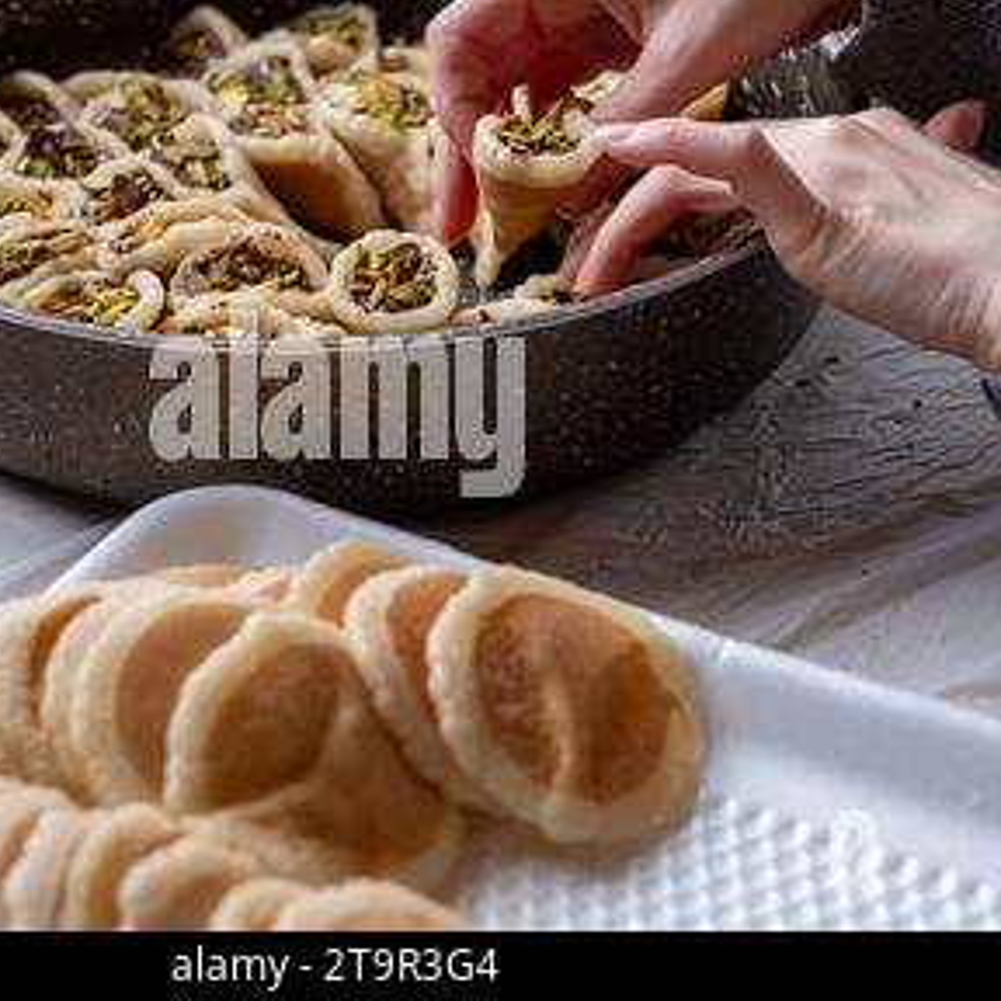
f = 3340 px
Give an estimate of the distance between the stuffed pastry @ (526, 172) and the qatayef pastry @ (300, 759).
282 mm.
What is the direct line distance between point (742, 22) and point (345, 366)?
206 mm.
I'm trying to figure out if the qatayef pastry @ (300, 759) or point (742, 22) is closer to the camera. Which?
The qatayef pastry @ (300, 759).
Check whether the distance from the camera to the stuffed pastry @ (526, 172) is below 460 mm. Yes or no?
No.
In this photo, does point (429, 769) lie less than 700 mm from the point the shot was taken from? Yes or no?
No.
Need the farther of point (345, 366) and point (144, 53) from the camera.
Point (144, 53).
